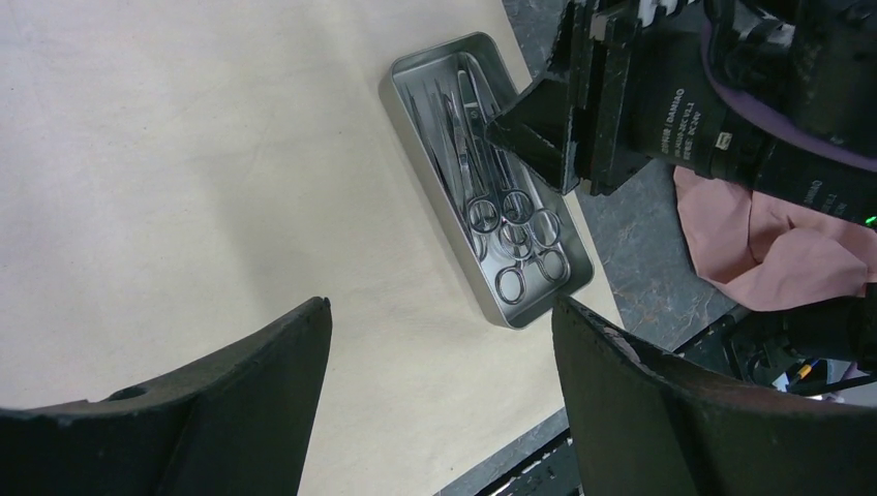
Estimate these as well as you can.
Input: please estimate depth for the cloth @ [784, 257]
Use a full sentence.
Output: Looking through the camera, the cloth @ [784, 257] is about 0.420 metres away.
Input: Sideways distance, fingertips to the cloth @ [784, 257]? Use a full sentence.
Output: The side offset from the fingertips to the cloth @ [784, 257] works out to 0.324 metres right.
